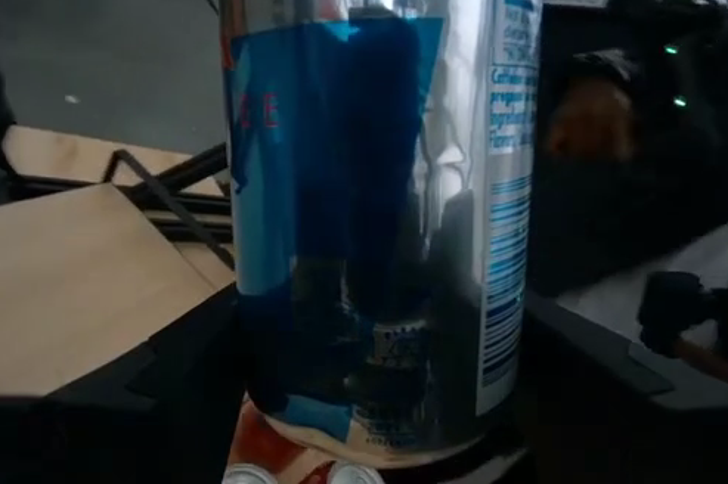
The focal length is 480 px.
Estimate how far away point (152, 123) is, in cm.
211.1
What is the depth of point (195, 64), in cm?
287.1
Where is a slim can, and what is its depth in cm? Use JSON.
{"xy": [378, 43], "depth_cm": 6.7}
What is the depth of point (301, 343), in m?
0.077
